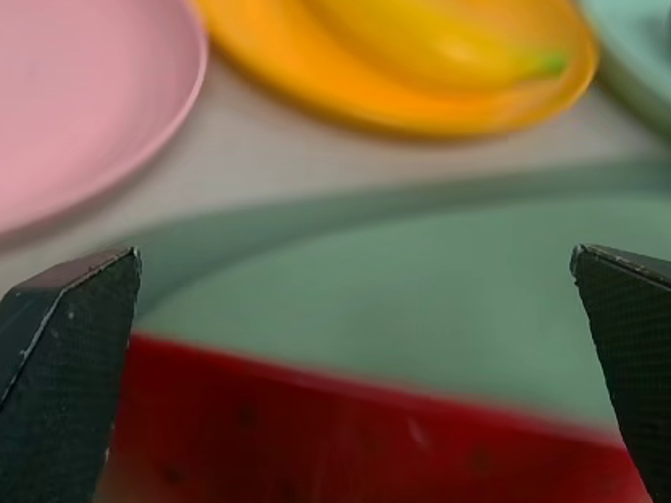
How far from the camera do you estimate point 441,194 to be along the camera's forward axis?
234 millimetres

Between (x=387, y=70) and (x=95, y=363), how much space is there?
0.22 meters

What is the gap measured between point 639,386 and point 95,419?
7.2cm

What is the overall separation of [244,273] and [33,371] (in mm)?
123

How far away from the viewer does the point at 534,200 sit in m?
0.24

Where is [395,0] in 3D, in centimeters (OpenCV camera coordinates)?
(2.7, -11.0, 27.4)

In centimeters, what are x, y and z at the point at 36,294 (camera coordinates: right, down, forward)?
(-3.6, 0.5, 7.4)

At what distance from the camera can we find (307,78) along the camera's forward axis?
0.25 meters

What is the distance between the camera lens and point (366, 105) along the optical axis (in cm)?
24.5

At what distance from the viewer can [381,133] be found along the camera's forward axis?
0.25 m

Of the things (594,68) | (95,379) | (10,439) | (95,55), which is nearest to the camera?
(10,439)

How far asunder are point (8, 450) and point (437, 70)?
9.50 inches

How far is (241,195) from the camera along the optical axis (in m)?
0.21

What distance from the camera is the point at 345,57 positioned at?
10.71 inches

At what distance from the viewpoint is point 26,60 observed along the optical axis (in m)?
0.23

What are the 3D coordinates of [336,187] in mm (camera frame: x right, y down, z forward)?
(0, -22, 224)

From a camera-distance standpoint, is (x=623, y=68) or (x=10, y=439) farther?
(x=623, y=68)

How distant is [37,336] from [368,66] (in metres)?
0.23

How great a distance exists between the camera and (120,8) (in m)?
0.25

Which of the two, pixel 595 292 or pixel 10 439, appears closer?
pixel 10 439

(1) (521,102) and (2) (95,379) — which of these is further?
(1) (521,102)

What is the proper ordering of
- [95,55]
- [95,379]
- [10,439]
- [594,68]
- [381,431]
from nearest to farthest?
[10,439], [95,379], [381,431], [95,55], [594,68]
